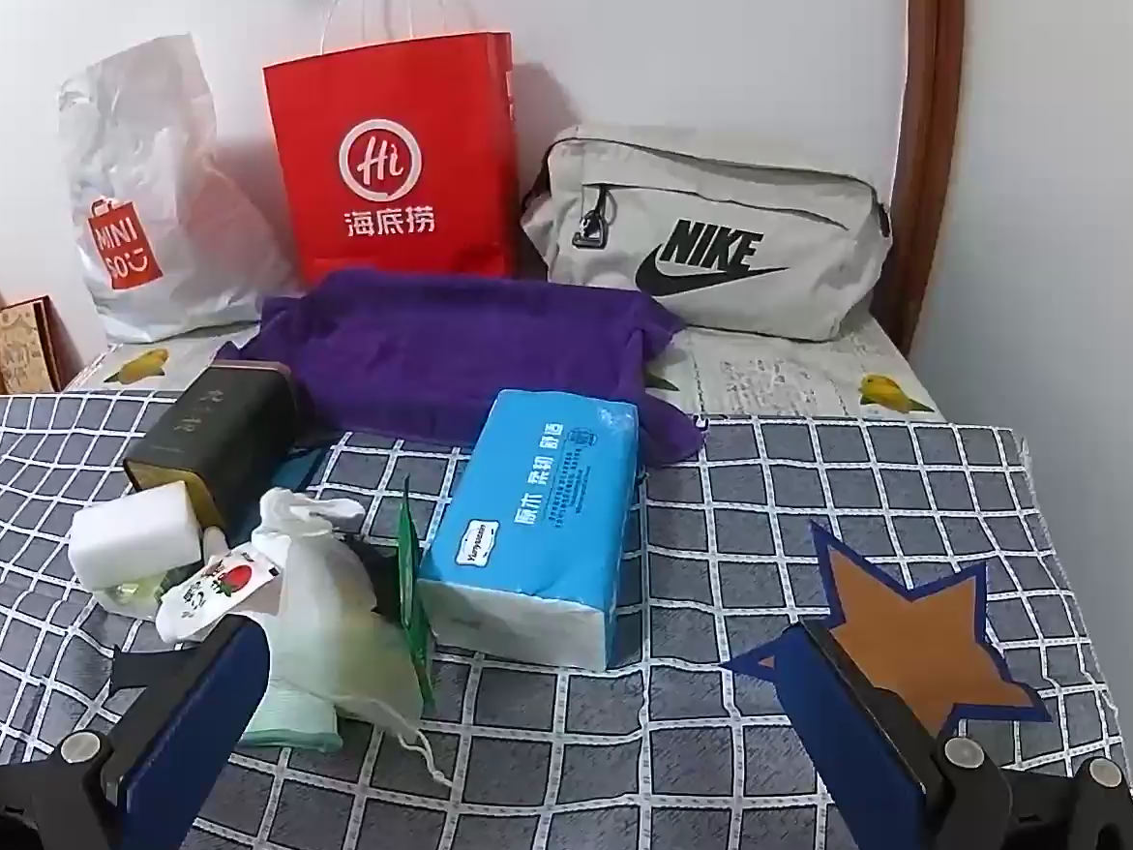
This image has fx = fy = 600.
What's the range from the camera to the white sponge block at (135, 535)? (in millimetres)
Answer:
286 millimeters
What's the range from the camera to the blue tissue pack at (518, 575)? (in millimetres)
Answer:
262 millimeters
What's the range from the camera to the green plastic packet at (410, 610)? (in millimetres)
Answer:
242 millimeters
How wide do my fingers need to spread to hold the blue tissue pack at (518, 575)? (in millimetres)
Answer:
88 millimeters
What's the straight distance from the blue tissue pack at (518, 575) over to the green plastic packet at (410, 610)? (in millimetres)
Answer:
51 millimeters
